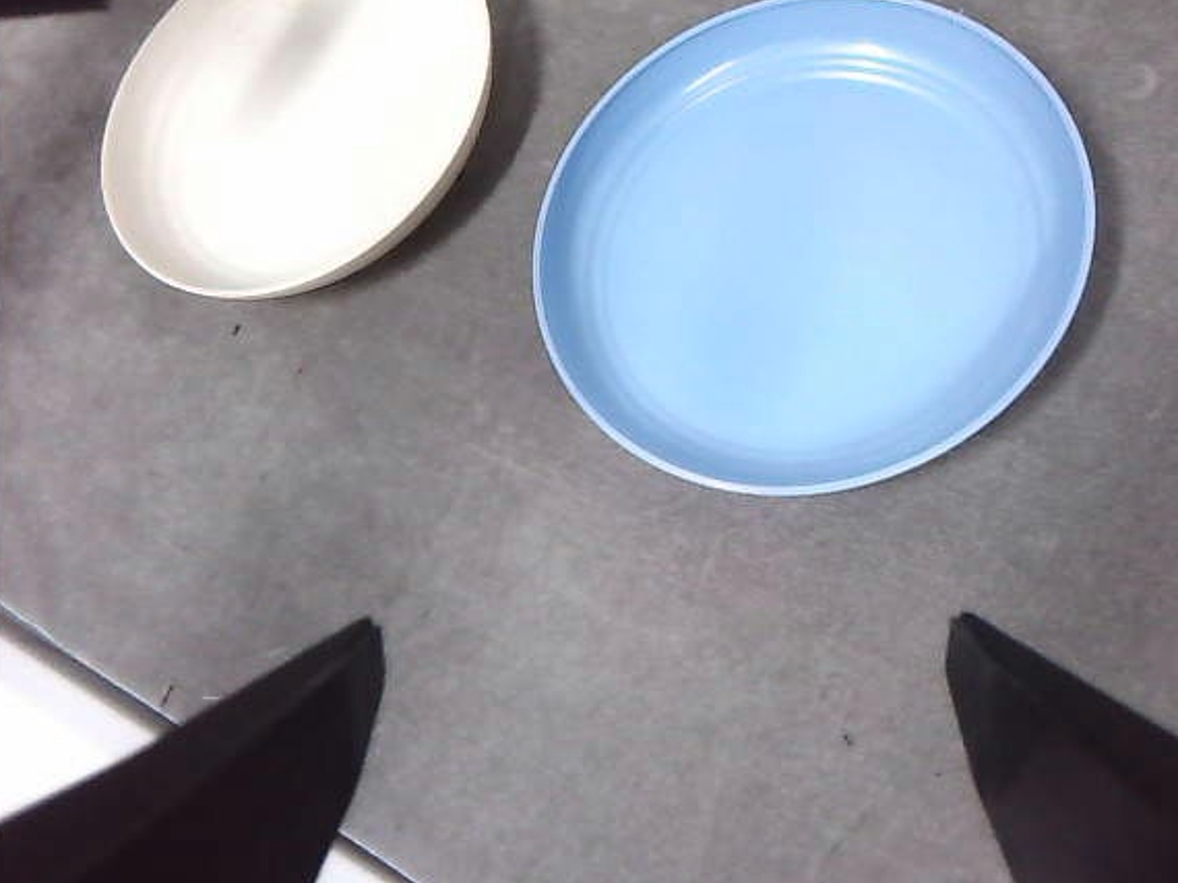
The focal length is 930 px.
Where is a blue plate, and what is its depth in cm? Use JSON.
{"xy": [817, 242], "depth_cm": 35.8}
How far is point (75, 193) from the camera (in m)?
0.479
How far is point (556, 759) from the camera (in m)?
0.324
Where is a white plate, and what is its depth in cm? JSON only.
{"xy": [296, 106], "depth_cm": 44.7}
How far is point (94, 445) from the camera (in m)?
0.422
